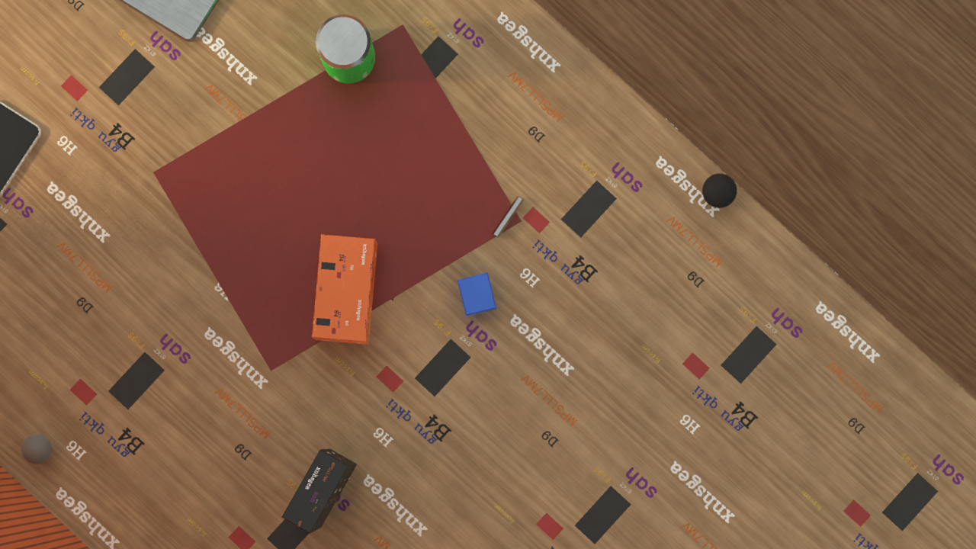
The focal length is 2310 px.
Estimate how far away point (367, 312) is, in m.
2.794
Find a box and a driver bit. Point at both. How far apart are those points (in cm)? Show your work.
Box: pixel (345, 289), depth ≈ 279.6 cm
Driver bit: pixel (508, 216), depth ≈ 286.8 cm
Gap across the image ≈ 21.7 cm
Depth gap = 286.8 - 279.6 = 7.2 cm
Distance = √(gap across the image² + depth gap²) = √(21.7² + 7.2²) = 22.9 cm
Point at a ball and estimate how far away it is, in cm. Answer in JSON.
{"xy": [36, 448], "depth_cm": 281.9}
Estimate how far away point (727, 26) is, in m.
3.604
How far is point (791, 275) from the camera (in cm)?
287.2
